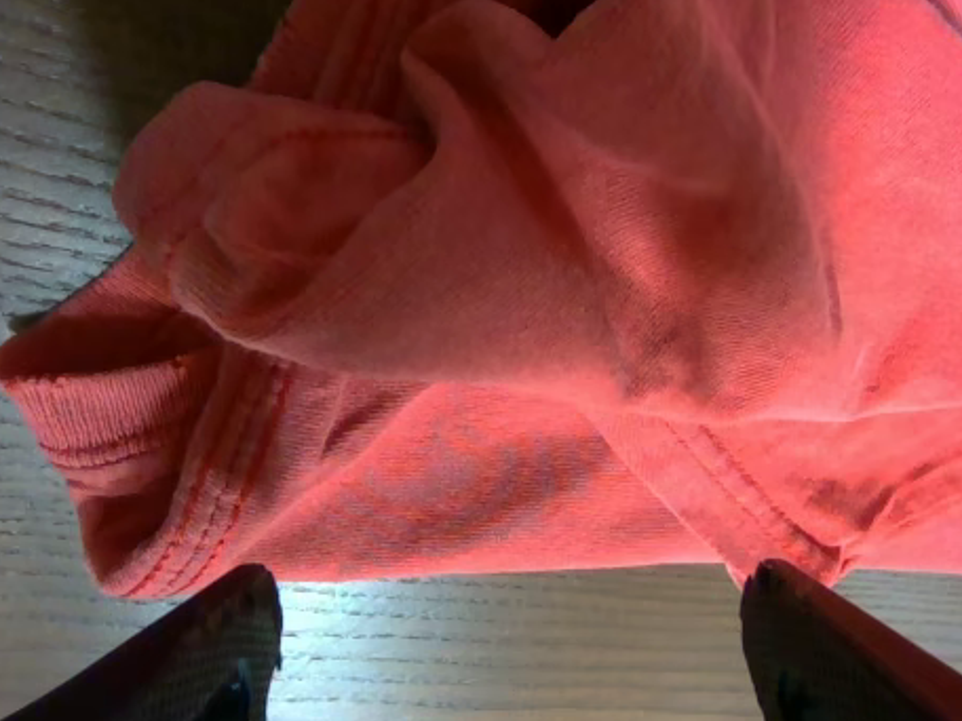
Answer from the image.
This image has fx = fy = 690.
Hand frame: the red cloth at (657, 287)'s up/down offset from the tool axis? Round it.
3 centimetres up

tcp to the red cloth along the approach axis, how far
Round it.
3 centimetres

If you want to line up with the red cloth, is it a left or a right move?
right

